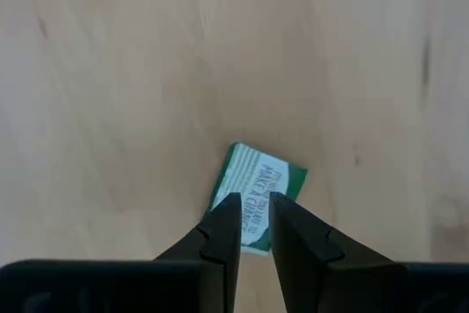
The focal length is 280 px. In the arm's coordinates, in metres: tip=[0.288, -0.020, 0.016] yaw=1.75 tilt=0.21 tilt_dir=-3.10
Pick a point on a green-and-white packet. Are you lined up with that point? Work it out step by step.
Green-and-white packet: pixel (254, 193)
Spot straight below the gripper: (251, 197)
Gap right in the picture ≈ 0.001 m
Gap up in the picture ≈ 0.002 m
Picture right, in the arm's axes = (cos(yaw), sin(yaw)) = (cos(1.75), sin(1.75)) = (-0.178, 0.984)
Picture up, in the arm's axes = (-sin(yaw), cos(yaw)) = (-0.984, -0.178)
Move = gap right × picture right + gap up × picture up = 0.001 × (-0.178, 0.984) + 0.002 × (-0.984, -0.178) = (-0.002, 0.001) m
Goal = tip + move = (0.288, -0.020) + (-0.002, 0.001) = (0.286, -0.019) m
Distance to move = √((-0.002)² + 0.001²) = 0.002 m
Lined up (within 0.02 m)? 0.002 < 0.02, so yes
